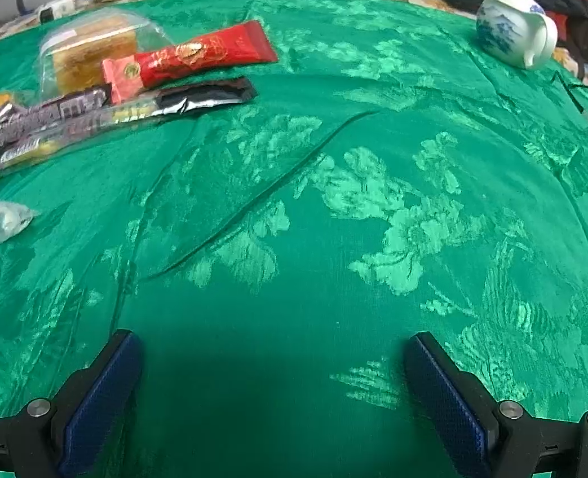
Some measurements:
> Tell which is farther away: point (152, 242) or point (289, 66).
Point (289, 66).
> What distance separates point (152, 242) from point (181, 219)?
Close to 1.7cm.
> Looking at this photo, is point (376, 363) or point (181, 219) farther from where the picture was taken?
Probably point (181, 219).
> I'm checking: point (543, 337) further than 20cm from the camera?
no
